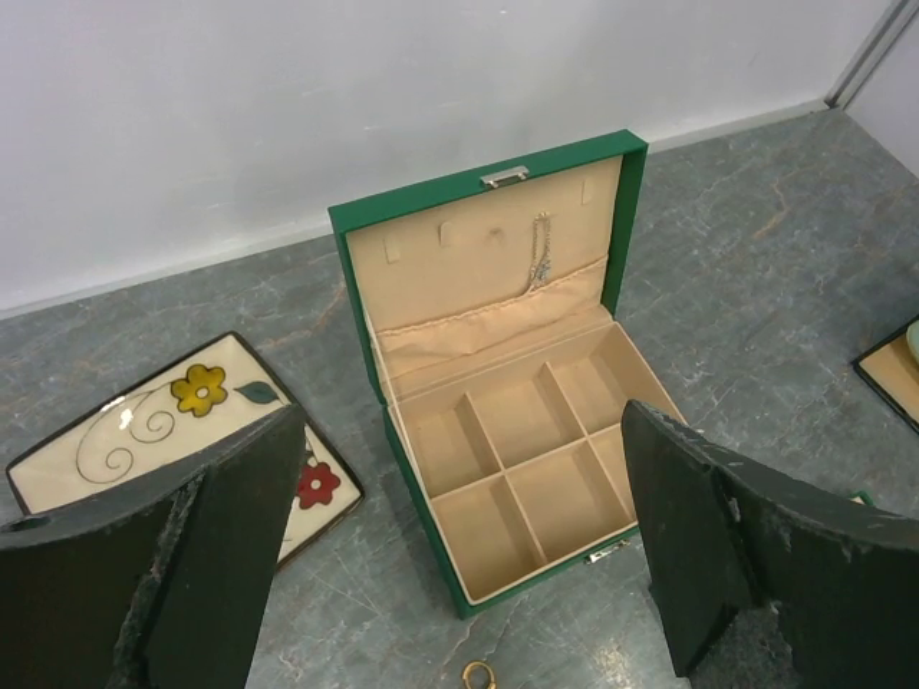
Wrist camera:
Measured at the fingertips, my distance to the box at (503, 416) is 37.7 centimetres.
